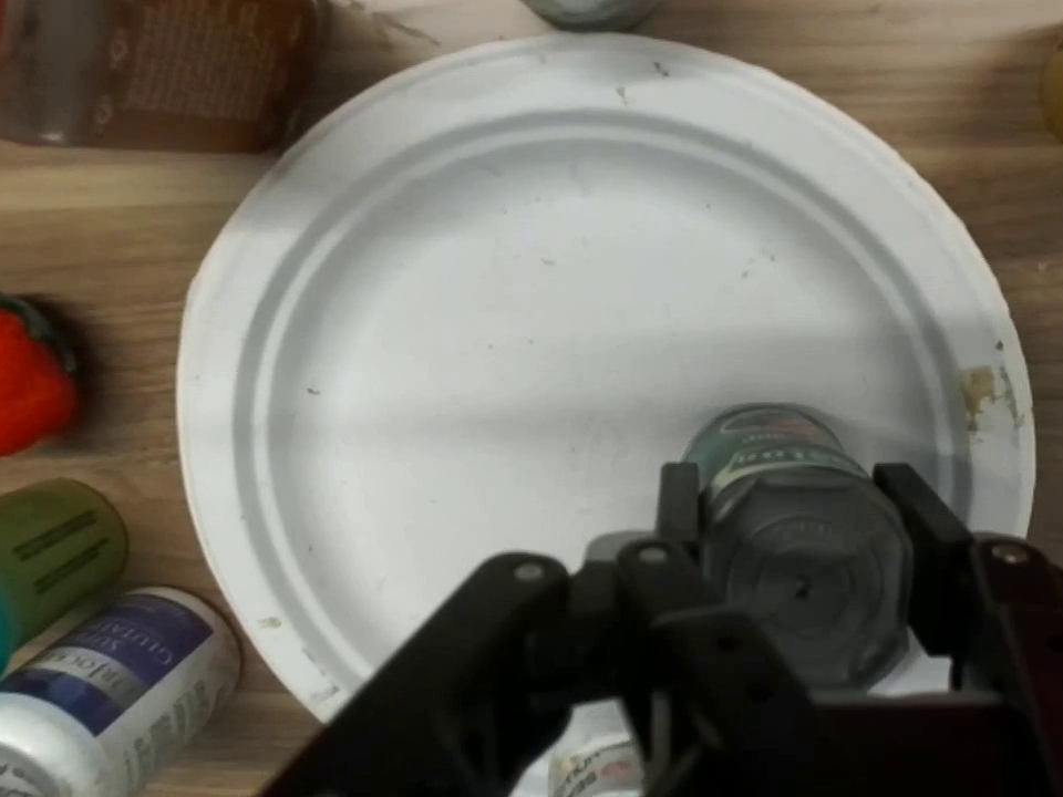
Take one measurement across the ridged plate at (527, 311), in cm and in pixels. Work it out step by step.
Actual size ≈ 20.5 cm
Edge pixels: (179, 442), (968, 233)
Apparent size = √((968 − 179)² + (442 − 233)²) = 816 px
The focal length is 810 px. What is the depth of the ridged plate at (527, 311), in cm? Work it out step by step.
Depth = focal length × actual size ÷ apparent size = 810 × 20.5 ÷ 816 = 20.3 cm
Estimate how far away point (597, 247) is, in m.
0.21
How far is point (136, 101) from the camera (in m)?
0.15
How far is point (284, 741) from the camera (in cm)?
26.8
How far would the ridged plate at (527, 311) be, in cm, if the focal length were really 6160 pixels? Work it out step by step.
Depth = focal length × actual size ÷ apparent size = 6160 × 20.5 ÷ 816 = 154.8 cm
